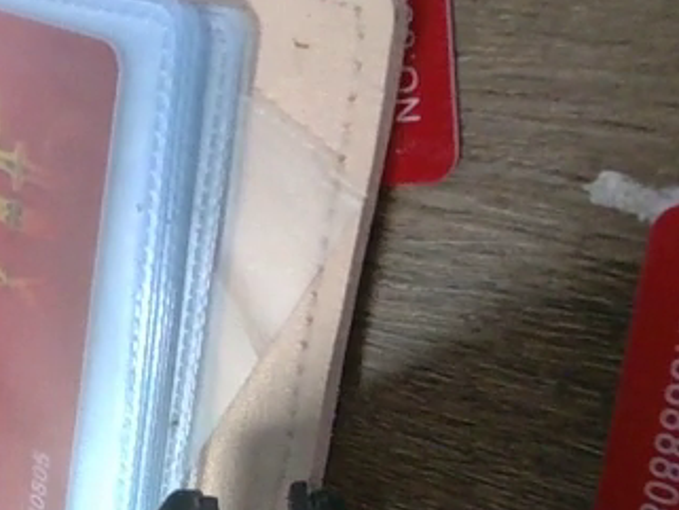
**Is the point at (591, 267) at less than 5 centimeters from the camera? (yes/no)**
No

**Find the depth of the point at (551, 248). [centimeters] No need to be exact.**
About 8 centimeters

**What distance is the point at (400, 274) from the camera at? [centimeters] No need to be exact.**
About 9 centimeters

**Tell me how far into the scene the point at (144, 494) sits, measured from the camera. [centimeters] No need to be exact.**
About 10 centimeters

